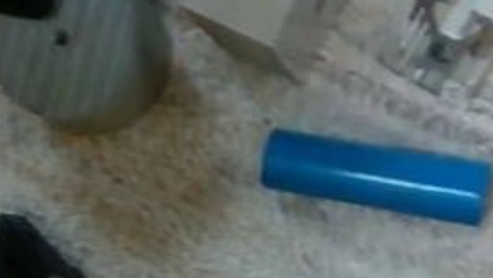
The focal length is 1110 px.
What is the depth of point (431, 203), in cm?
31.3
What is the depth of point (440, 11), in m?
0.30
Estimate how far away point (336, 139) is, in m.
0.33
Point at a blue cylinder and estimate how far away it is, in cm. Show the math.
Pixel: (402, 180)
Opposite edges: (263, 158), (488, 195)
Size in the image = sqrt((488 - 263)^2 + (195 - 158)^2) = 228 px
True size ≈ 6.5 cm
Distance from the camera = focal length * true size / size in the image = 1110 * 6.5 / 228 = 31.6 cm
